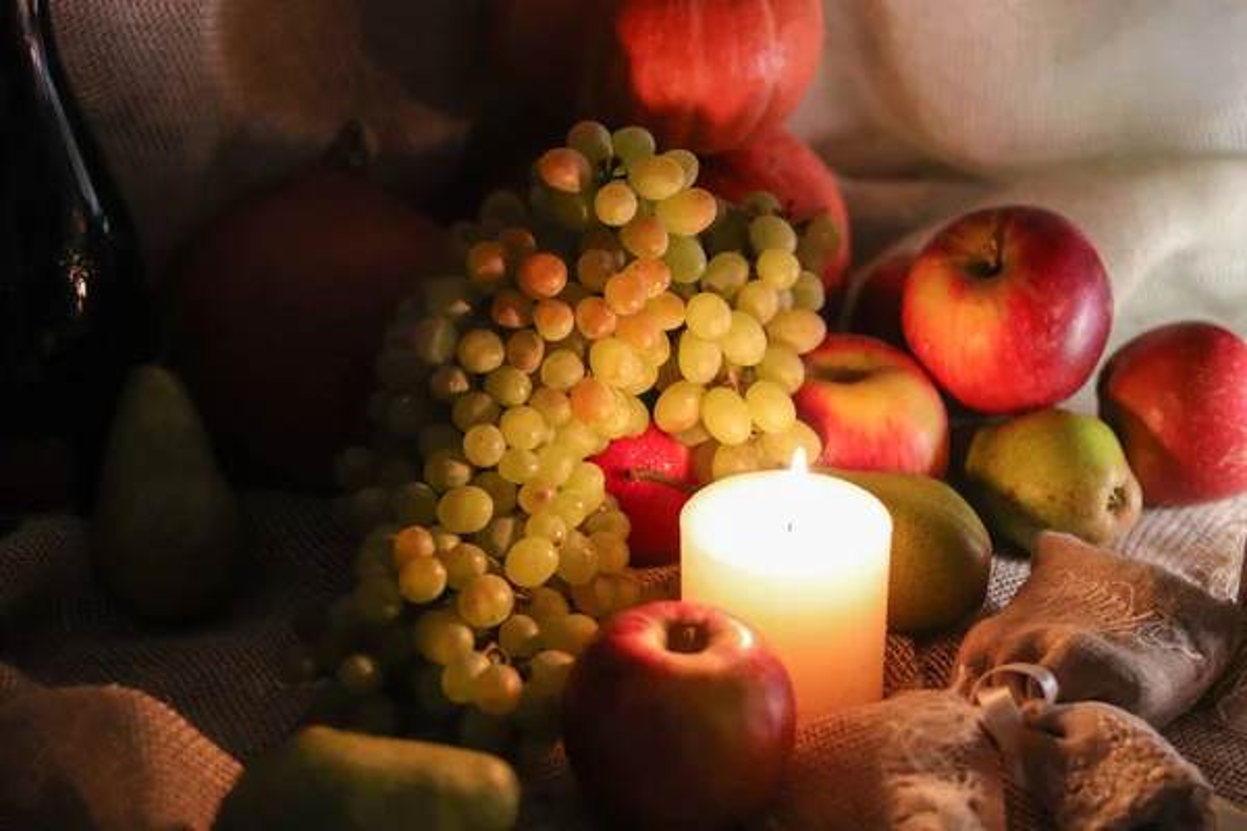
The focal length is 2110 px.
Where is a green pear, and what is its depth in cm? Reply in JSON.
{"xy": [163, 505], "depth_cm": 73.9}
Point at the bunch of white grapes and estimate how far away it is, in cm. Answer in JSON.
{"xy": [535, 426], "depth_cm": 71.0}
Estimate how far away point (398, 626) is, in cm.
69.9
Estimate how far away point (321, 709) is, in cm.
69.2
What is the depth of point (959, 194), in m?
0.971
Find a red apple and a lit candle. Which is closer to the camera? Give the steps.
Red apple: pixel (1009, 308), depth ≈ 82.8 cm
Lit candle: pixel (797, 576), depth ≈ 69.5 cm
Comparison: 69.5 < 82.8
Answer: lit candle
